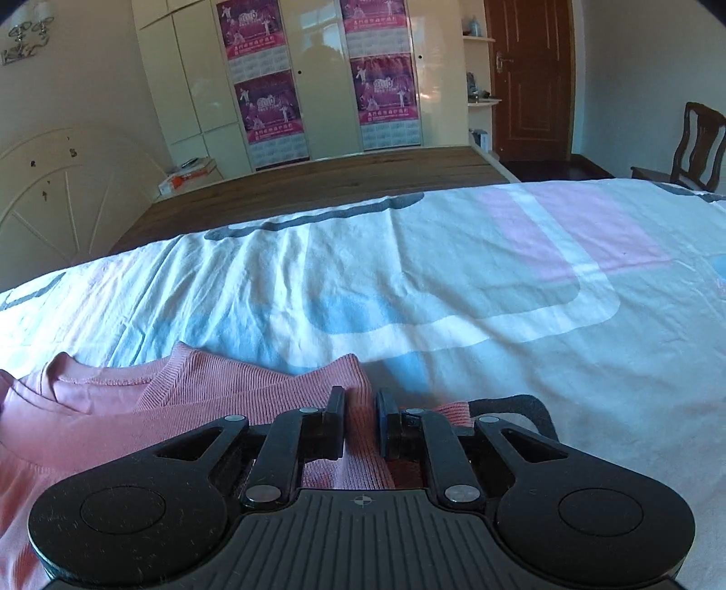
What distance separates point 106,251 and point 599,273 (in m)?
1.875

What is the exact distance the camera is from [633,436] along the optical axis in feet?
0.406

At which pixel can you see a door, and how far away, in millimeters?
(531, 76), 2049 millimeters

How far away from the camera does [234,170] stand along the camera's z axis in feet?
6.936

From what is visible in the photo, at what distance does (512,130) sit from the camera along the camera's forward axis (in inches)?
93.97

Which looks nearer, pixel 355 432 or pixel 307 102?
pixel 355 432

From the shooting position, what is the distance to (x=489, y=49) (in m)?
1.920

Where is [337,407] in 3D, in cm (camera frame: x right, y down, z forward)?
(-0.9, 3.1, 11.0)

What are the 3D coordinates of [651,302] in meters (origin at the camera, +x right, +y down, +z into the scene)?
(0.209, -0.009, 0.180)

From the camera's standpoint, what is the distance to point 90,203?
1.203 m

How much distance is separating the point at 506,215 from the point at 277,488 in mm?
298

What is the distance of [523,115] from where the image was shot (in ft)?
7.499

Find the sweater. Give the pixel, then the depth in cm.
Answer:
[149,409], 18.0 cm

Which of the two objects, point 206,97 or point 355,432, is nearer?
point 355,432

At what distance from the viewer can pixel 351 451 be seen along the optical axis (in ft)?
0.397

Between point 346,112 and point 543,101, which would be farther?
point 543,101

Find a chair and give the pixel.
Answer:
[694,145]

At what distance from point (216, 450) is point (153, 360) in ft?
0.634

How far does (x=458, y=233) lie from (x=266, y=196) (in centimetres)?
134.2

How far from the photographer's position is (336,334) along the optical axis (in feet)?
0.690

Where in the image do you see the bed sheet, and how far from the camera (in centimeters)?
(476, 290), 21.9 centimeters
